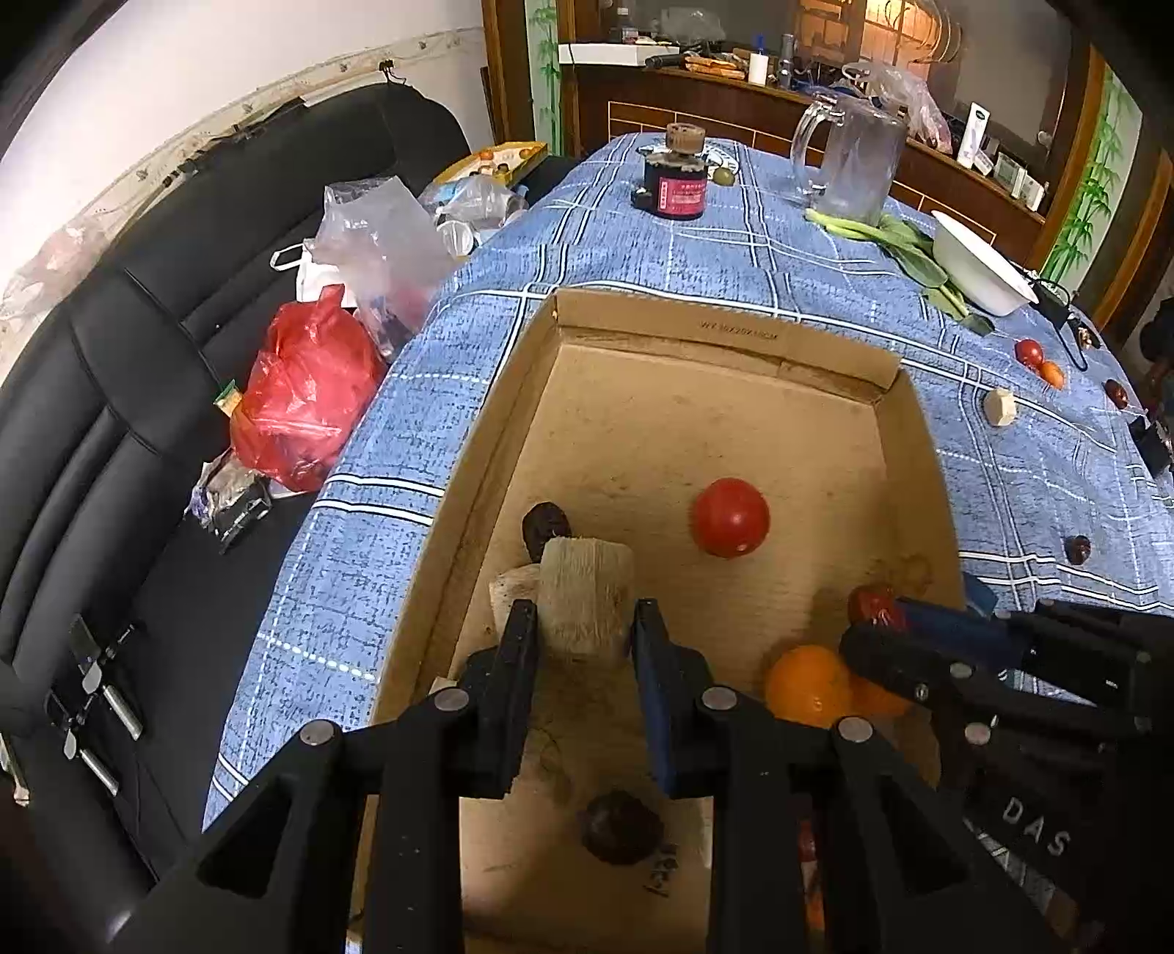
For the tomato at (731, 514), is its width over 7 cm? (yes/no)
no

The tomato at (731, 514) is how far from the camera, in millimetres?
around 163 mm

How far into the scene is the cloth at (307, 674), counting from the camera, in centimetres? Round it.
around 15 cm

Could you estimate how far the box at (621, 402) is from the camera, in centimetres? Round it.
around 23 cm

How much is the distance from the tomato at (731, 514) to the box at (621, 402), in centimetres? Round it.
around 9 cm

